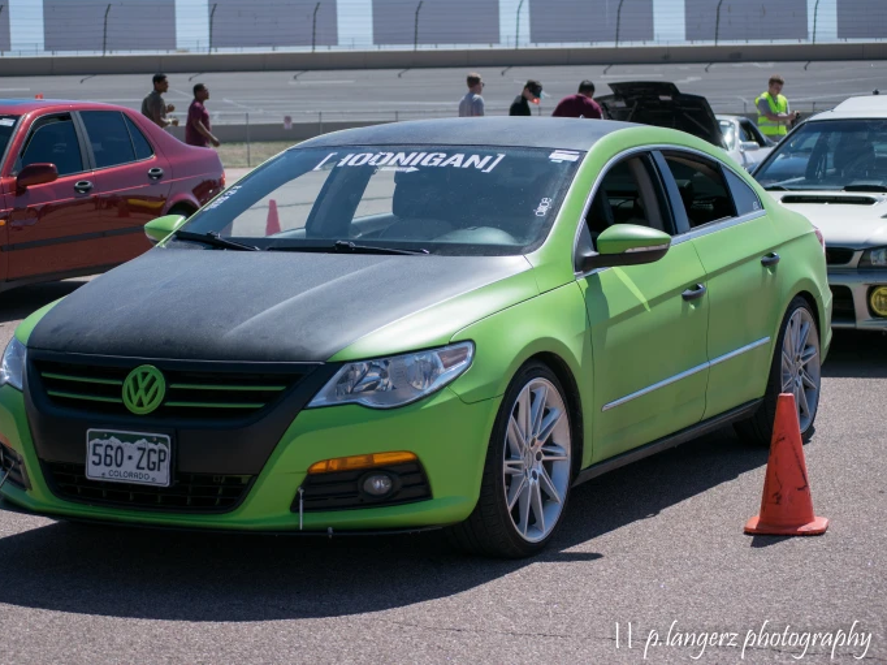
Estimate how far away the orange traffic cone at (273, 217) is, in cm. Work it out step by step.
Opposite edges: (272, 198), (272, 235)
Real size ≈ 14.9 cm
Size in pixels = 235 − 198 = 37 px
Focal length ≈ 1530 px
Depth = focal length × real size ÷ size in pixels = 1530 × 14.9 ÷ 37 = 616.1 cm
